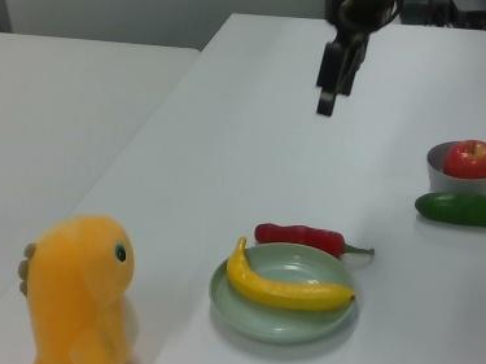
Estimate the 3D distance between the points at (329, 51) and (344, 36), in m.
0.034
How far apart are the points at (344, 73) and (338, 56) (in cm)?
4.0
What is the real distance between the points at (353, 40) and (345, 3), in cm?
5.2
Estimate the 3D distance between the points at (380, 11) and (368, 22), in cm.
2.1
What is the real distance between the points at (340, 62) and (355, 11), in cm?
6.8
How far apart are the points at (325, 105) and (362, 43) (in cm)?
9.9
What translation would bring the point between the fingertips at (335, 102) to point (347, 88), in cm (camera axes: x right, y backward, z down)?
2.4, -2.8, -2.5
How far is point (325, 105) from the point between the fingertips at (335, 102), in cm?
5.9
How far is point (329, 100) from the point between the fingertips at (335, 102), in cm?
6.2
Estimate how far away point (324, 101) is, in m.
1.057
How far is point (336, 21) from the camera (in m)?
1.025
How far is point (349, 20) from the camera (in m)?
1.013
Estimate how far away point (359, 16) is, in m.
1.007
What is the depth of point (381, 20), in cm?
102.6
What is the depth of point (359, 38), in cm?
106.4
